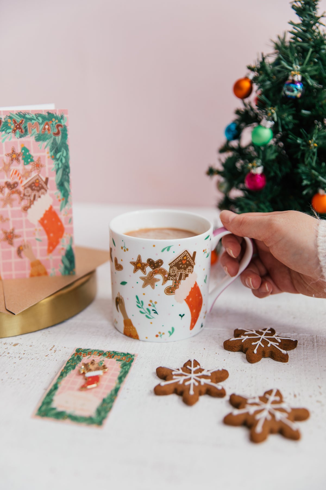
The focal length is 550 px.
Q: Say the depth of the pink mug handle at 228,278.
A: About 50.7cm.
Q: Which is more close to camera, pixel 3,344 or the gingerbread snowflake cookie at 266,415?
A: The gingerbread snowflake cookie at 266,415.
Q: The gingerbread snowflake cookie at 266,415 and the pink mug handle at 228,278: distance?
A: About 15.8cm.
Q: Depth to the white ceramic mug at 164,275, please.
A: About 44.0cm.
